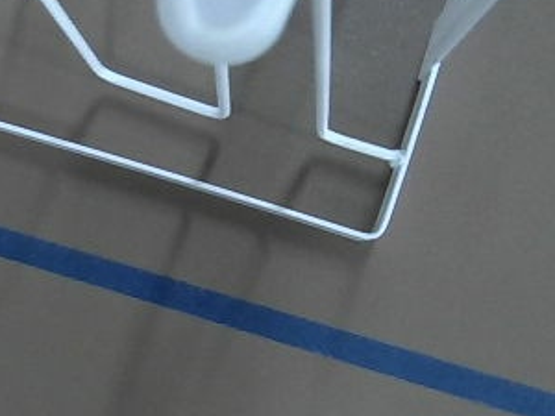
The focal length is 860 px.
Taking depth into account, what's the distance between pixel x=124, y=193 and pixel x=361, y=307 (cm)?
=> 8.6
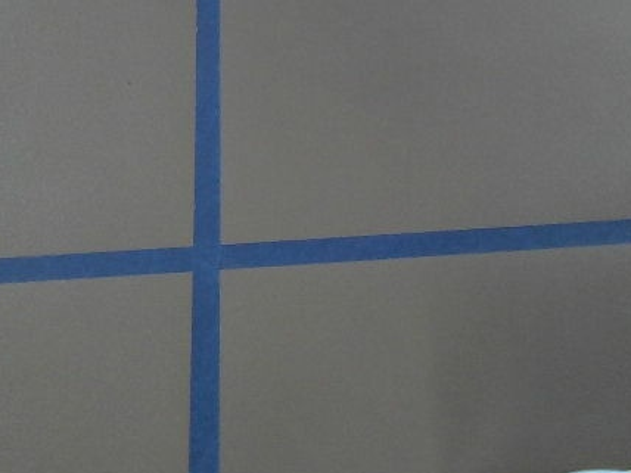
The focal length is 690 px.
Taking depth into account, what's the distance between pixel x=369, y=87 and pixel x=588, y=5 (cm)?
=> 10.6
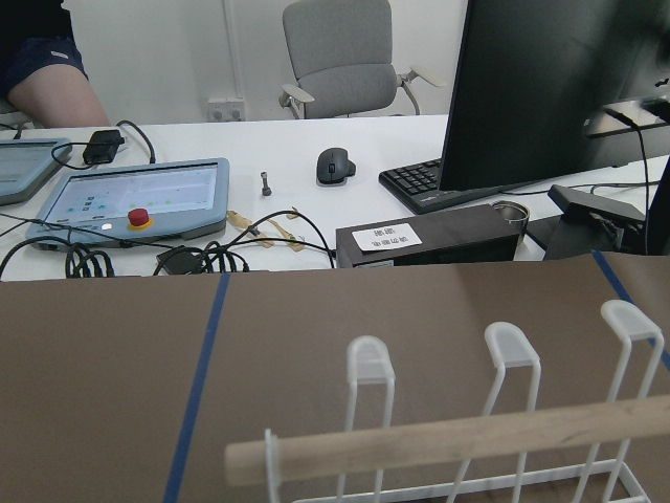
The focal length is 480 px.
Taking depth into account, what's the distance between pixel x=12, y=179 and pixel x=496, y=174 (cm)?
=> 82.5
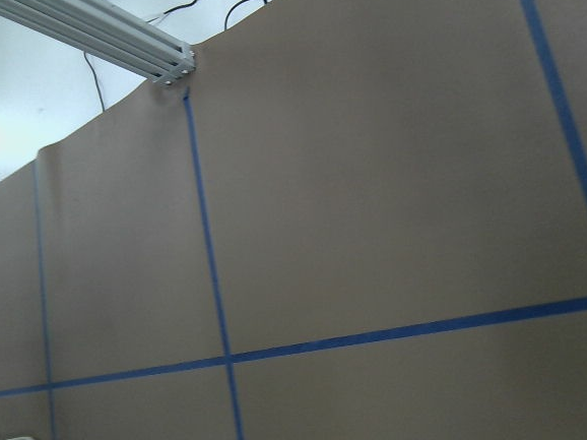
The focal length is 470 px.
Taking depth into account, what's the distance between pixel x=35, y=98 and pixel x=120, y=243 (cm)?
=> 61.2
